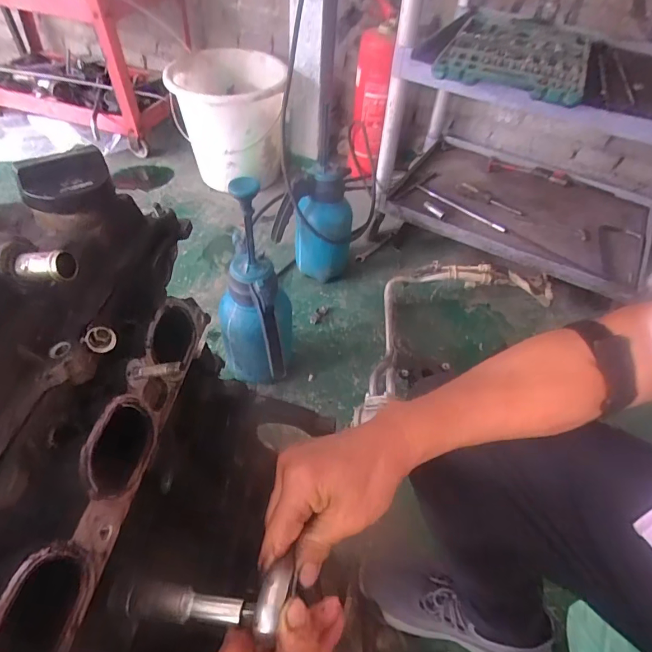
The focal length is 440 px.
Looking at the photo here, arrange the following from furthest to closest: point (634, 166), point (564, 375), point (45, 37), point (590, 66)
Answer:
point (45, 37), point (634, 166), point (590, 66), point (564, 375)

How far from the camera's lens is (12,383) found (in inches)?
8.78

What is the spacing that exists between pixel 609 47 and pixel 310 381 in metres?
0.999

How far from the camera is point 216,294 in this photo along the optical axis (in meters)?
1.097

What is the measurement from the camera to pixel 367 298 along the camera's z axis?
1097 mm

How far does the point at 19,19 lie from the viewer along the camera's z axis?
140.0 centimetres

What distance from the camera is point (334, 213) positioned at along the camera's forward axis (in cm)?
96.4

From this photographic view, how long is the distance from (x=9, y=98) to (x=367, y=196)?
1.122 meters

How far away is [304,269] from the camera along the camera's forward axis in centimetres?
106.3

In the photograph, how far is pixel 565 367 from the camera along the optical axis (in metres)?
0.334

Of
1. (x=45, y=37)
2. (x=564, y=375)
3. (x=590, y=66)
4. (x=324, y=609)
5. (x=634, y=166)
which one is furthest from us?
(x=45, y=37)

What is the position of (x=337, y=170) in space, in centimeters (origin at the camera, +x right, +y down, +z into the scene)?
(2.4, -33.2, 93.0)

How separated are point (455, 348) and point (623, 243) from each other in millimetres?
508

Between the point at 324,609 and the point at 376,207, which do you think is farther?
the point at 376,207

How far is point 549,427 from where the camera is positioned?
1.106 feet

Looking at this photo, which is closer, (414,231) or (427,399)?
(427,399)

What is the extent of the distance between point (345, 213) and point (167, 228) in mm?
683

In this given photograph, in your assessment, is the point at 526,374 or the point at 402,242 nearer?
the point at 526,374

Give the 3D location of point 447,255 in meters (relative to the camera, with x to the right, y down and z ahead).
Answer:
(0.343, -0.198, 1.231)

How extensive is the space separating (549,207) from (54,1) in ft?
4.390

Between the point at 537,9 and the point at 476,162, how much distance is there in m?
0.388

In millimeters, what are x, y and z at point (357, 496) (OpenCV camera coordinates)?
(21, 114, 292)

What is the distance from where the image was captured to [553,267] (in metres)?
1.055
